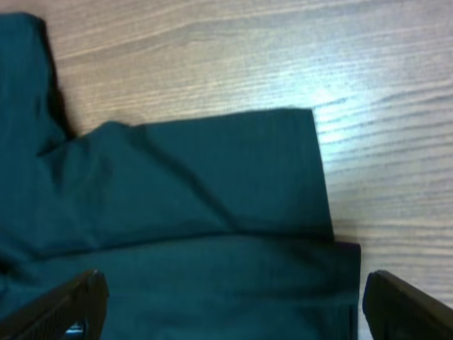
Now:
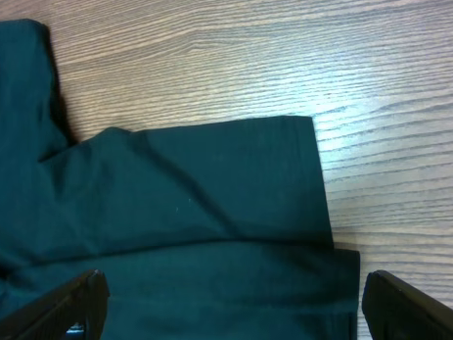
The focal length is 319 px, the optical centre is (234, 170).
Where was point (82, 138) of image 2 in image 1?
[81, 132]
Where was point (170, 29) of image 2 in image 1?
[168, 22]
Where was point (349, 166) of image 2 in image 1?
[350, 158]
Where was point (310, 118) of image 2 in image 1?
[310, 110]
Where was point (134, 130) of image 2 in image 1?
[133, 124]
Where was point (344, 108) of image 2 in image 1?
[345, 99]
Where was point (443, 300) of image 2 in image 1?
[444, 294]
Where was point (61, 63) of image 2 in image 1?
[58, 57]
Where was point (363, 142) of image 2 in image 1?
[363, 134]
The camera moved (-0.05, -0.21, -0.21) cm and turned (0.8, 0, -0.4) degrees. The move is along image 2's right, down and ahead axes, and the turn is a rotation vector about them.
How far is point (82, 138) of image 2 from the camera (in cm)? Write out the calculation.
In image 1: (81, 132)
Lens distortion: small
Without the rotation = (81, 132) rotated by (-0.8, 0, 0.4) degrees = (81, 135)
Parallax in y = 135 - 138 = -3 px, too small to triangulate
Depth: about 38.4 cm
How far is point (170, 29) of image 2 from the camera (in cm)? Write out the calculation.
In image 1: (168, 22)
Lens distortion: small
Without the rotation = (168, 22) rotated by (-0.8, 0, 0.4) degrees = (169, 27)
Parallax in y = 27 - 29 = -2 px, too small to triangulate
Depth: about 35.2 cm
